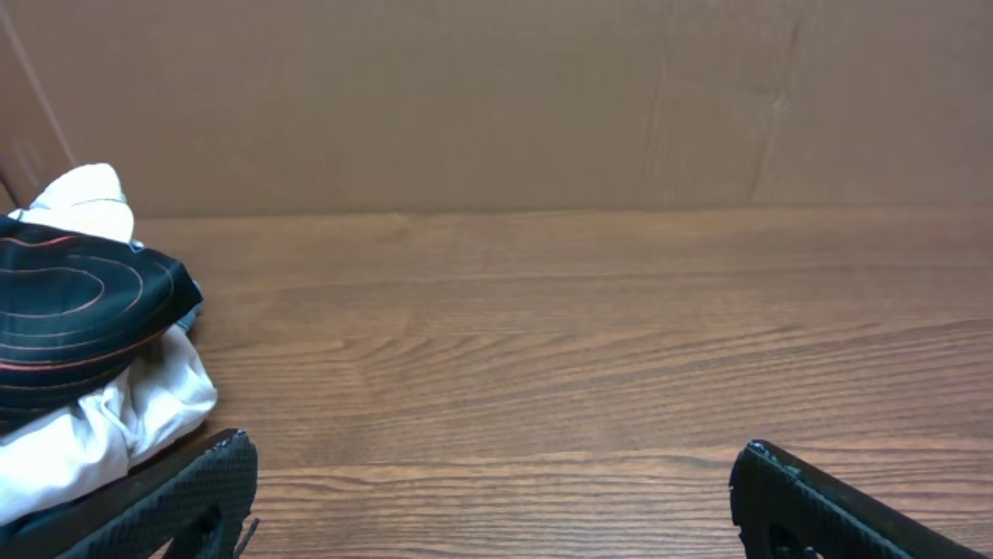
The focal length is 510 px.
Input: Lateral offset, tool tip to the white garment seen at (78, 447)? [cm] Positive means right.
Output: -19.7
Input: How far ahead of the fingertips, in the direction they point, is the white garment? [cm]
Output: 10.5
